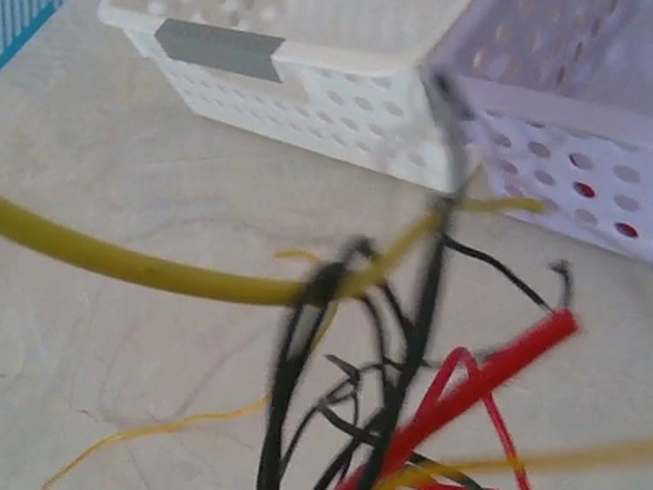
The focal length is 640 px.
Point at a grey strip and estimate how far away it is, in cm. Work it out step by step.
Pixel: (243, 52)
Opposite edges: (216, 66), (224, 28)
Apparent span = √((224 − 216)² + (66 − 28)²) = 39 px
Real span ≈ 1.6 cm
Distance = focal length × real span / apparent span = 640 × 1.6 / 39 = 26.3 cm
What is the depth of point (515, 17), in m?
0.23
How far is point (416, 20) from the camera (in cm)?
34.9
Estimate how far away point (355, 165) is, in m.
0.32
